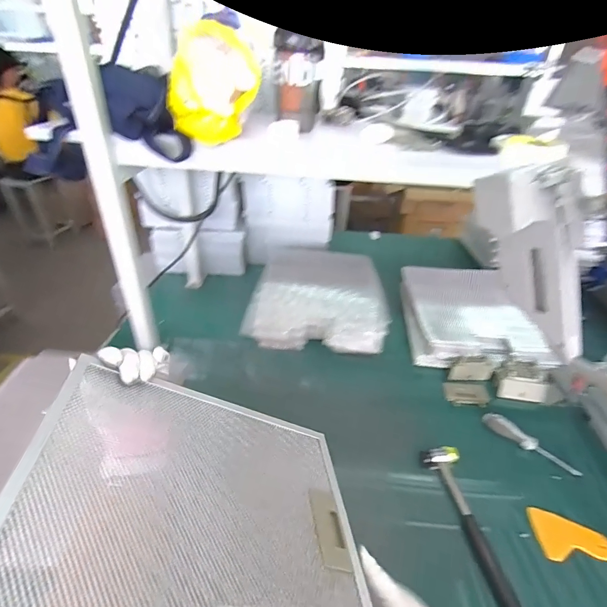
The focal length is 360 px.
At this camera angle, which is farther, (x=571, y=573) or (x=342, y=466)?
(x=342, y=466)

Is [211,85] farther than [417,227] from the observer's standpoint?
No

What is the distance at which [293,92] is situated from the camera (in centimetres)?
58.9

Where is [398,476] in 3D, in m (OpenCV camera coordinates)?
(0.282, 0.512, 1.075)

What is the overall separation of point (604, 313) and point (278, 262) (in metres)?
0.95

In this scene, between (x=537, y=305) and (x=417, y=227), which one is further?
(x=417, y=227)

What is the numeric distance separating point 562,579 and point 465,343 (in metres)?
0.51

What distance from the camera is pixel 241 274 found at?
1104 millimetres

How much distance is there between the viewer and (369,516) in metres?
1.08

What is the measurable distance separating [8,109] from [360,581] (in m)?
2.64

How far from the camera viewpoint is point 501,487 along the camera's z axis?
35.47 inches

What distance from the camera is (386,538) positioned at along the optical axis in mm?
1055

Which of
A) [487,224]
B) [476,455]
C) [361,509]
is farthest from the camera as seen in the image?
[361,509]

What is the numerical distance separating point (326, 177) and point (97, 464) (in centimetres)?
85.3

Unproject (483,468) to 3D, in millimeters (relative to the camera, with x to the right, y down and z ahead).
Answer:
(464, 425, 937)

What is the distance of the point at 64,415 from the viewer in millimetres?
333

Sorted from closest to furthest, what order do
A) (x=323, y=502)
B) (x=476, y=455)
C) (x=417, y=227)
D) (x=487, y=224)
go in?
1. (x=487, y=224)
2. (x=323, y=502)
3. (x=476, y=455)
4. (x=417, y=227)

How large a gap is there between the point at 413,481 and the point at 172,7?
1.29 metres

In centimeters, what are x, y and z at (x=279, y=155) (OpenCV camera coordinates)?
(-6.3, -39.0, 95.4)

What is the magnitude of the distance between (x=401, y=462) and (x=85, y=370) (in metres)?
0.95

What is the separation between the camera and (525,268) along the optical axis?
35.0cm

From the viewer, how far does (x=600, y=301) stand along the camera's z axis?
1.06m

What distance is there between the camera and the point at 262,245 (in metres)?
1.09
